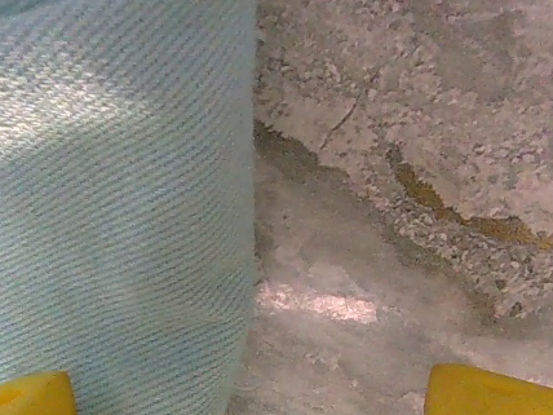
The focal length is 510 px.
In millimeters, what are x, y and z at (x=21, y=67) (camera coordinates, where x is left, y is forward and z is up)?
(40, 77, 22)

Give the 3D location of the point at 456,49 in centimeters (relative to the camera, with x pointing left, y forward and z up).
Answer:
(-3.1, 8.8, 2.7)

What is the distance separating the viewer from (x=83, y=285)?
0.091m

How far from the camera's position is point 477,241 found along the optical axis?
10.0 cm

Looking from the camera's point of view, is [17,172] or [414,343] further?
[414,343]

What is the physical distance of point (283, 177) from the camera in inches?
3.94

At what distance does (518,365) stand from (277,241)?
0.057m

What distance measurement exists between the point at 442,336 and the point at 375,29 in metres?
0.064

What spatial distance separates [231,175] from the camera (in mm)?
88

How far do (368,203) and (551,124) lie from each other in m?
0.034

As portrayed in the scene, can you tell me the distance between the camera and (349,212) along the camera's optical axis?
101 millimetres

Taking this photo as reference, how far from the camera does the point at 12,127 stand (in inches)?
3.19

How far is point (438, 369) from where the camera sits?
92 mm

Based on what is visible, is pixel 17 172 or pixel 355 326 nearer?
pixel 17 172

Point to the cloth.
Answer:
(23, 150)

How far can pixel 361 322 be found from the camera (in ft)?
0.360

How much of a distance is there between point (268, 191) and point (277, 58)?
0.085 feet
